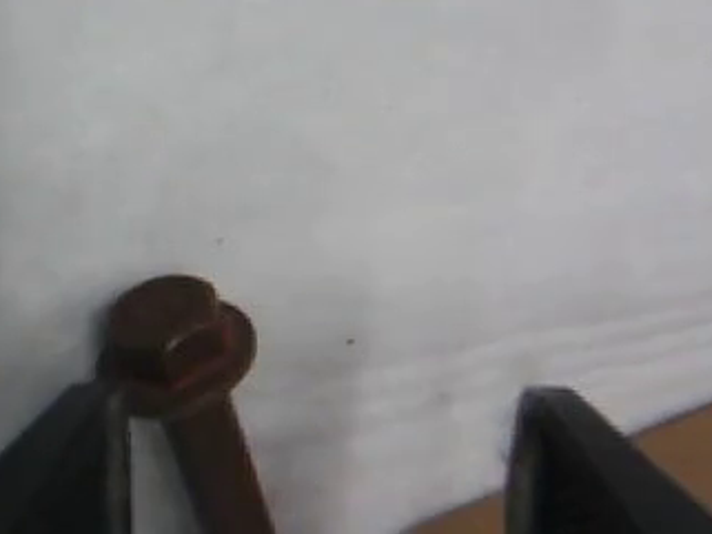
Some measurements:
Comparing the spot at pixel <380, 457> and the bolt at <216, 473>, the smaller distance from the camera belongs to the bolt at <216, 473>.
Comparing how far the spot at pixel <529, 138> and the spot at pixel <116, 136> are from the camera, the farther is the spot at pixel <529, 138>.
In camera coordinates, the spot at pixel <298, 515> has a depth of 17.4 cm.
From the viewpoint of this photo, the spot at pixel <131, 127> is 13.5 cm away.
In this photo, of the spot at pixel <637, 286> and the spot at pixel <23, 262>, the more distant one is the spot at pixel <637, 286>.
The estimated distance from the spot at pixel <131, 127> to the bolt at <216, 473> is 4.8 cm.
